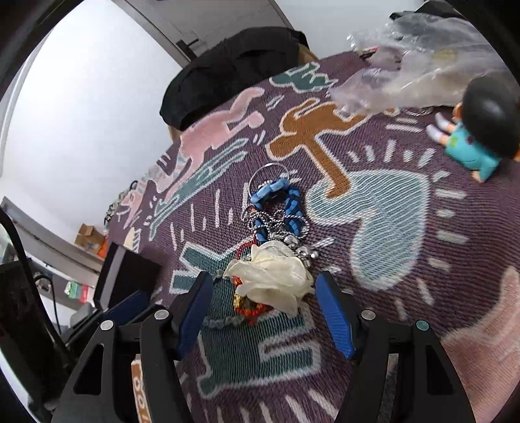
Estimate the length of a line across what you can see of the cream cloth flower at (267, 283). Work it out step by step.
True span ≈ 4.8 cm
Opposite edges: (253, 302), (292, 250)
Span in pixels = √((292 - 253)² + (302 - 250)²) = 65 px
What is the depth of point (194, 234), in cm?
24.3
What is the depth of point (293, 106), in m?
0.273
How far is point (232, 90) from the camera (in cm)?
47.7
